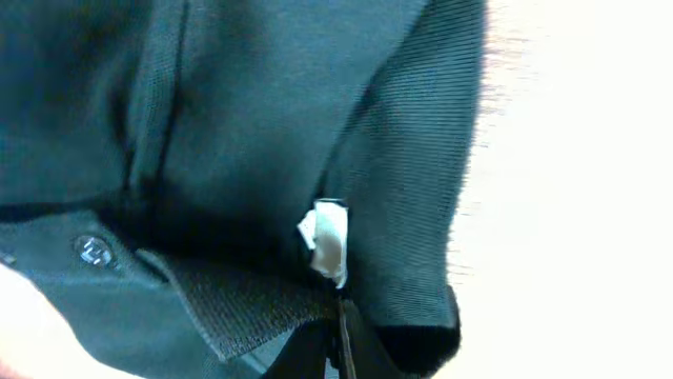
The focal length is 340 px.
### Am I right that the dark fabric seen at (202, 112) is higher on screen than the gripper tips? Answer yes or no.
Yes

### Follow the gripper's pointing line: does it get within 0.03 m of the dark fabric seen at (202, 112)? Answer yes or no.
No

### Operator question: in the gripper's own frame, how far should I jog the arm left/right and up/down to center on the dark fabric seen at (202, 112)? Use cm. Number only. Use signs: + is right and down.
(-5, -4)

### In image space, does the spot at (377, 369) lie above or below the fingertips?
Below

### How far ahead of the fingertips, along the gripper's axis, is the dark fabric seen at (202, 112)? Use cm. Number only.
7

